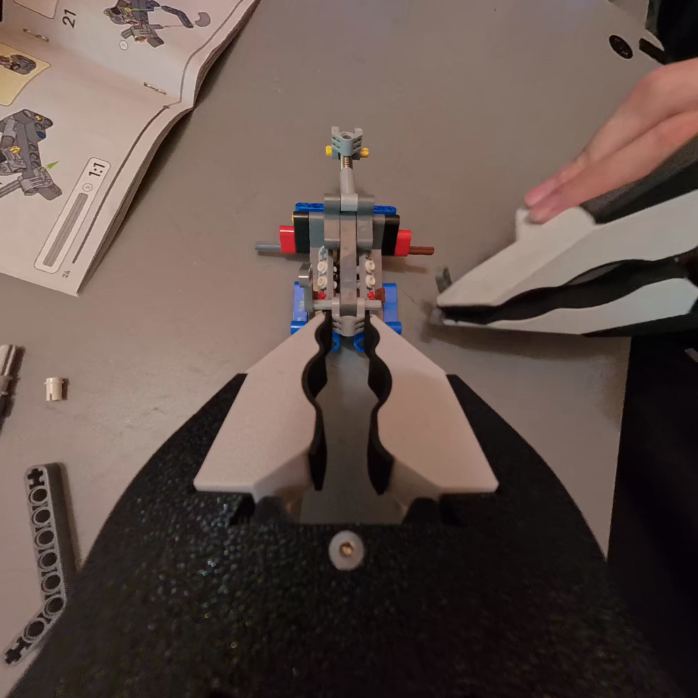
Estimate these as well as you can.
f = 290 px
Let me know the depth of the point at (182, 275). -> Approximately 15.7 cm
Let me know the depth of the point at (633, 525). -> Approximately 18.6 cm
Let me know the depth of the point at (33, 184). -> Approximately 14.3 cm
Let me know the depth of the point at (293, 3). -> Approximately 22.7 cm
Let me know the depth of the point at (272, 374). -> Approximately 9.6 cm
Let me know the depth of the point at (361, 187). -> Approximately 20.1 cm
